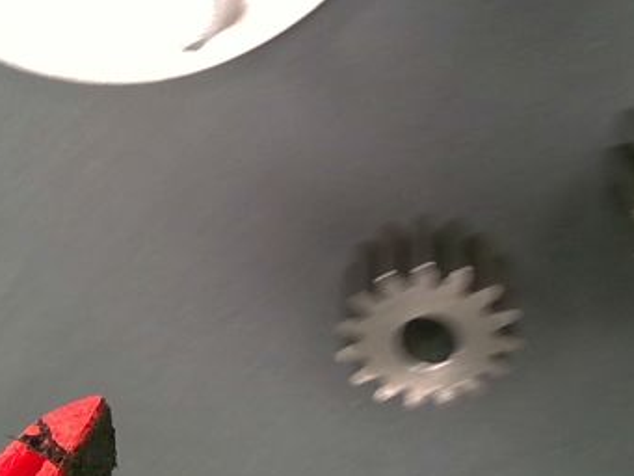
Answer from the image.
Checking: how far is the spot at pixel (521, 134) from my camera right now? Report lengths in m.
The spot at pixel (521, 134) is at a depth of 0.165m.
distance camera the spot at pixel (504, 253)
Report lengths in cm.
Seen from the camera, the spot at pixel (504, 253) lies at a depth of 18.2cm.
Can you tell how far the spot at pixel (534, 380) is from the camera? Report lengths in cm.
The spot at pixel (534, 380) appears at a camera distance of 20.1cm.
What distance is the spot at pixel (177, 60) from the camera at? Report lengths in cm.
Looking through the camera, the spot at pixel (177, 60) is about 15.7cm away.
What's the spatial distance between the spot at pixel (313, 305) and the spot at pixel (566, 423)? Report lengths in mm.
From the spot at pixel (313, 305) to the spot at pixel (566, 423) it is 83mm.
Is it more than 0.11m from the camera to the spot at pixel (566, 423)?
Yes.
